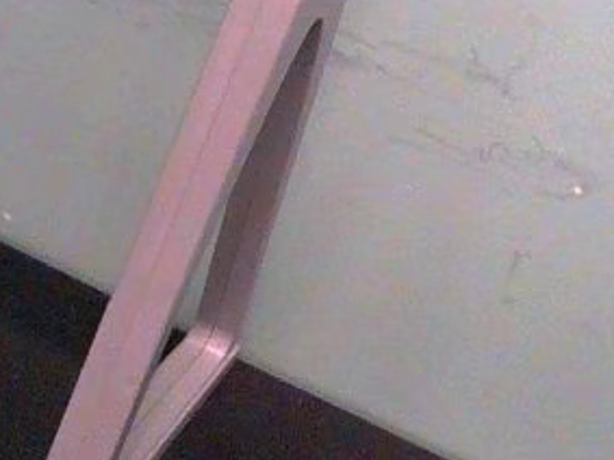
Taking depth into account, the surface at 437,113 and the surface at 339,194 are 0.060 metres apart.
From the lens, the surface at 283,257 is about 0.432 metres away.
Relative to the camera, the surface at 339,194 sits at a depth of 0.415 metres.
